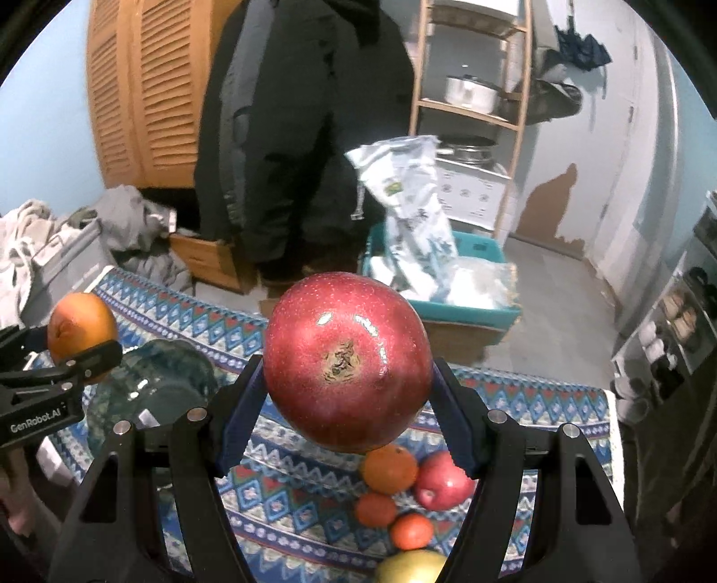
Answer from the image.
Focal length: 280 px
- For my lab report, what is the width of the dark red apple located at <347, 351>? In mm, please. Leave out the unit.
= 62
